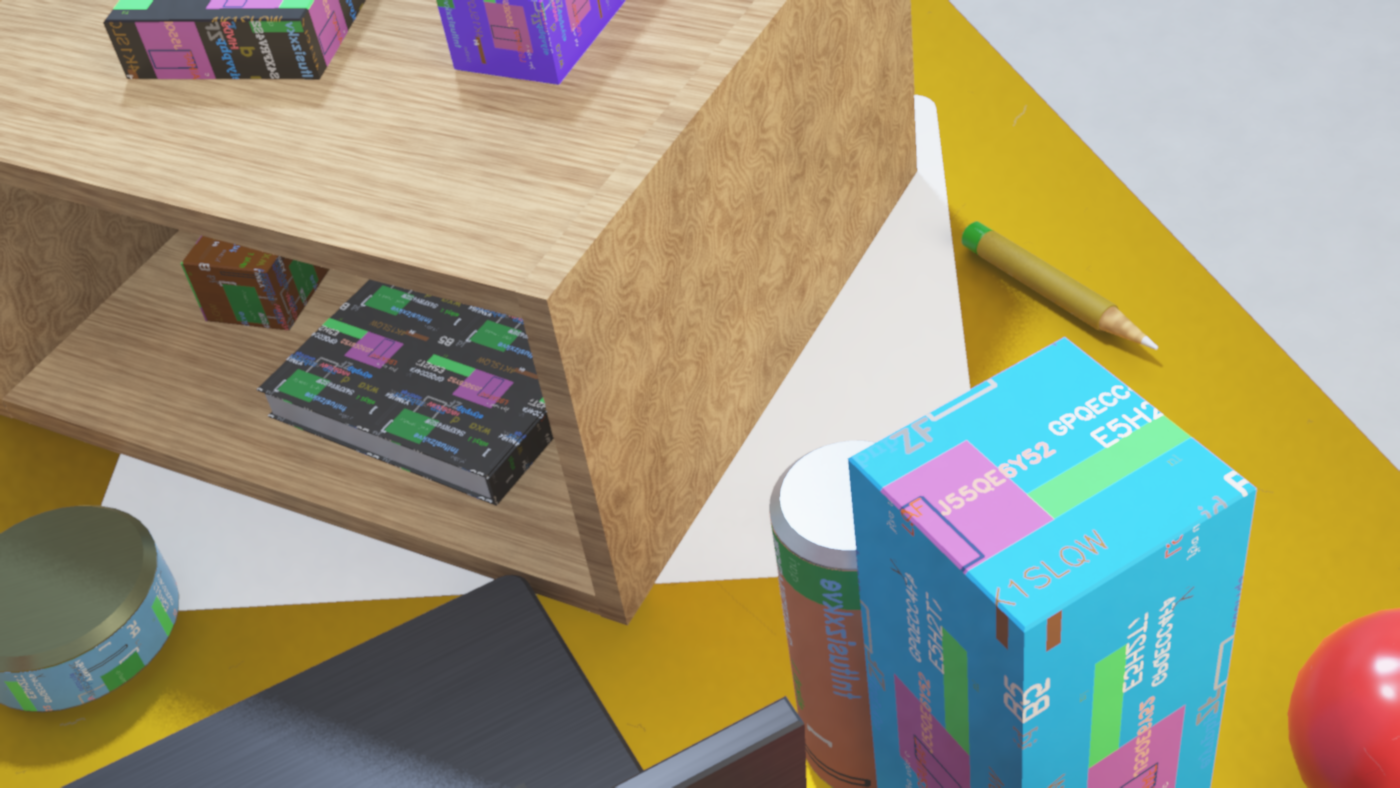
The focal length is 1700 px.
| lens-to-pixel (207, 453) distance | 749 mm. |
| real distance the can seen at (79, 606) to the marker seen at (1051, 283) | 433 mm. |
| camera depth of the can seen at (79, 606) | 663 mm. |
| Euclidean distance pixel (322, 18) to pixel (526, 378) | 173 mm. |
